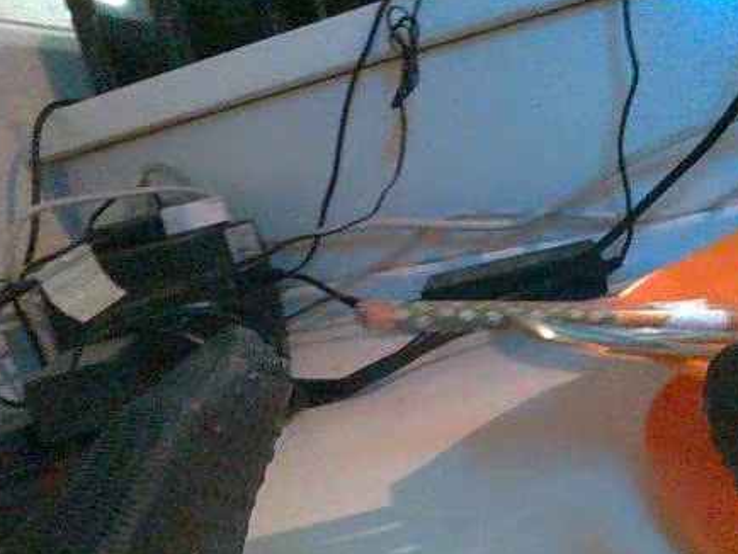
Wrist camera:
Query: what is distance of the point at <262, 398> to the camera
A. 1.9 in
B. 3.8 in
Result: B
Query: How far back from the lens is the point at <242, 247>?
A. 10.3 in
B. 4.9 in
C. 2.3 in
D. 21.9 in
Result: D
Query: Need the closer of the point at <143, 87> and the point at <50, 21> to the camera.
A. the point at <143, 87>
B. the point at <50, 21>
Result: A
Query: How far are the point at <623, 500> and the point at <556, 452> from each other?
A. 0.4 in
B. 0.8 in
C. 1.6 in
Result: C
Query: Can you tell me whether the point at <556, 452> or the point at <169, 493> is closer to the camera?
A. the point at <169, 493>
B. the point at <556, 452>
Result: A
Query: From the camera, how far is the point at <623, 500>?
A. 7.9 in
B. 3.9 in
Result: A
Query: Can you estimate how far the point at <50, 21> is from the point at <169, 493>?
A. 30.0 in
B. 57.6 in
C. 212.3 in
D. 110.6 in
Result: A
